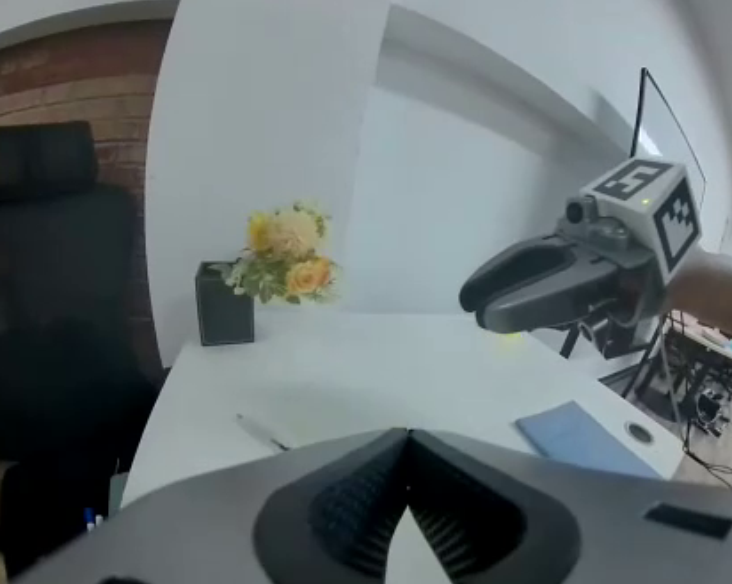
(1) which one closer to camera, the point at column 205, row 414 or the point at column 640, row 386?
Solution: the point at column 205, row 414
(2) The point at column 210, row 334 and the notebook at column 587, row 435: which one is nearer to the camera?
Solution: the notebook at column 587, row 435
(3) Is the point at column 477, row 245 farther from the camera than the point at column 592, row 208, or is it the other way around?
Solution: the point at column 477, row 245
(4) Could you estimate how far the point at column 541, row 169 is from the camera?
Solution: 82.3cm
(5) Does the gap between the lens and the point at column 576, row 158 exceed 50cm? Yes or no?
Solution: yes
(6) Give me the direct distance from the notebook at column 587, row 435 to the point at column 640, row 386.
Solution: 265.1cm
